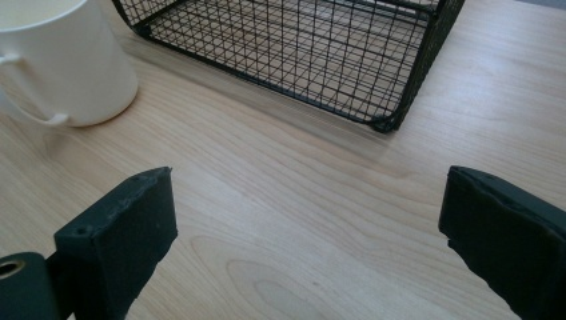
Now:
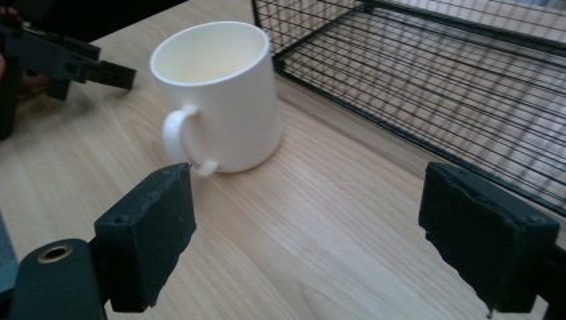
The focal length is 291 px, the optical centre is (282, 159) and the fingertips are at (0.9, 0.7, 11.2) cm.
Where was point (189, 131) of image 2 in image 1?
[21, 82]
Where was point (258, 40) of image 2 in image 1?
out of view
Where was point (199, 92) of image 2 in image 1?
[16, 38]
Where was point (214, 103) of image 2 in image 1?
[37, 50]
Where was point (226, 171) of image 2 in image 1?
[81, 124]
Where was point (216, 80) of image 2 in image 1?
[31, 26]
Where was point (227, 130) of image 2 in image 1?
[64, 78]
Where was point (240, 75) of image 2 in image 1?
[60, 19]
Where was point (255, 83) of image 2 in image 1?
[81, 28]
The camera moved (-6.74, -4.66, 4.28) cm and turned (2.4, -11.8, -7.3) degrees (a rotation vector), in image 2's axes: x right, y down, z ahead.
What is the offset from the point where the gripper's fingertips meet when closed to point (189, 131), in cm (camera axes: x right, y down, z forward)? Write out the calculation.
Same point in image 1: (21, 82)
Lens distortion: small
Without the rotation = (21, 82) rotated by (-2.4, 11.8, 7.3) degrees = (124, 80)
Disparity in x = 124 - 189 = -65 px
Pixels from centre = 124 - 282 = -158 px
Depth = (focal length * move right - pixels from centre * move ahead) / disparity = (291 * (-6.74) - (-158) * 4.28) / (-65) = (-1961.34 - (-676.24)) / (-65) = -1285.1 / (-65) = 19.8 cm
Right of the camera = (x - centre x) * depth / focal length = (189 - 282) * 19.8 / 291 = -6.3 cm
Down from the camera = (y - centre y) * depth / focal length = (131 - 159) * 19.8 / 291 = -1.9 cm
Offset = (right, down, depth) - fingertips = (-6.3, -1.9, 19.8) - (0.9, 0.7, 11.2) = (-7.2, -2.6, 8.6) cm
If I closed now, would that point be between the fingertips? no
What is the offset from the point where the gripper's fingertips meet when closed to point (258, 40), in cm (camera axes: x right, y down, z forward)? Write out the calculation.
Same point in image 1: out of view, so can't triangulate
Depth: about 21.1 cm
Right of the camera = (x - centre x) * depth / focal length = (258 - 282) * 21.1 / 291 = -1.7 cm
Down from the camera = (y - centre y) * depth / focal length = (40 - 159) * 21.1 / 291 = -8.6 cm
Offset = (right, down, depth) - fingertips = (-1.7, -8.6, 21.1) - (0.9, 0.7, 11.2) = (-2.6, -9.3, 9.9) cm
If I closed now, would that point be between the fingertips? no
